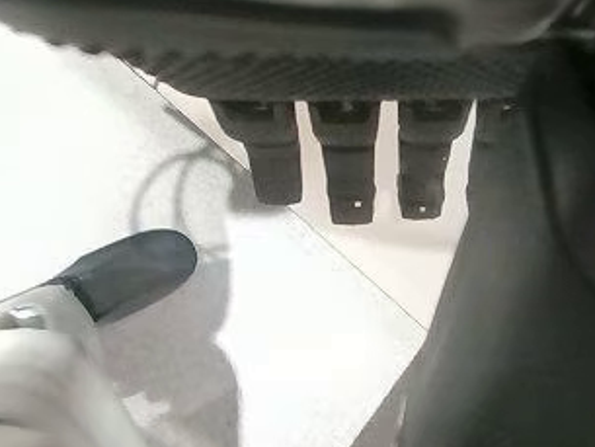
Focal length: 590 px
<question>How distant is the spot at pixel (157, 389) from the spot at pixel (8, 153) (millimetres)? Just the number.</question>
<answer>270</answer>
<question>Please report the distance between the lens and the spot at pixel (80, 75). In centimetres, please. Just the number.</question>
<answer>66</answer>
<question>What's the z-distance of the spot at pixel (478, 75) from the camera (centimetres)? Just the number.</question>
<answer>7</answer>
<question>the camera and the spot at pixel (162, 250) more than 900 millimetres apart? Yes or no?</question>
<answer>No</answer>
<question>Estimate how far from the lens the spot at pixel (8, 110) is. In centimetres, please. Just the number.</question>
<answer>65</answer>
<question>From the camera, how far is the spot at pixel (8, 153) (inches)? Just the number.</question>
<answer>25</answer>
